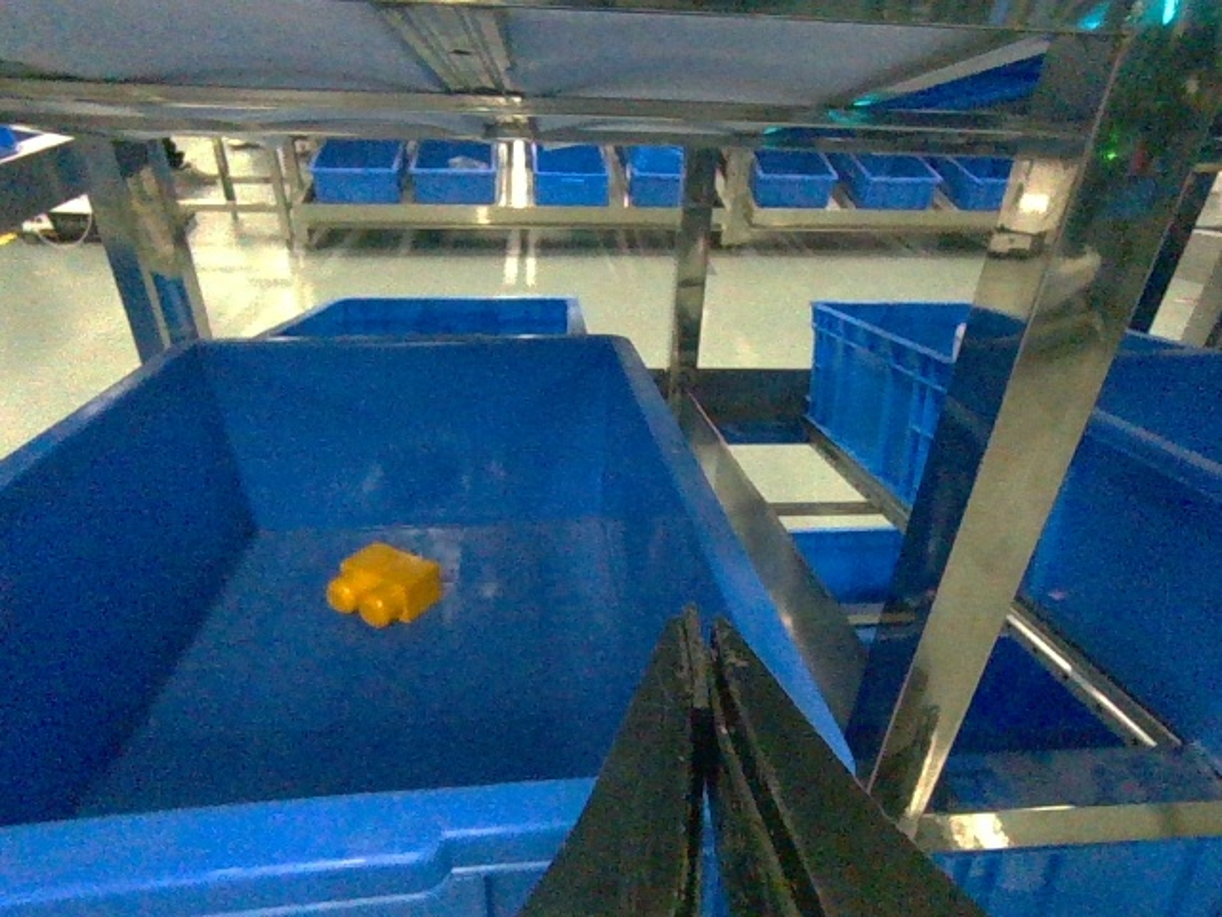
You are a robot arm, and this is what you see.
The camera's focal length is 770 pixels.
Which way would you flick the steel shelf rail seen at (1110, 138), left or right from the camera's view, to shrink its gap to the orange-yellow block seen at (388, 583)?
left
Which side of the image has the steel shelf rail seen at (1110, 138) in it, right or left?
right
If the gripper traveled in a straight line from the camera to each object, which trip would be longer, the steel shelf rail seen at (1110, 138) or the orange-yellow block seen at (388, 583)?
the orange-yellow block
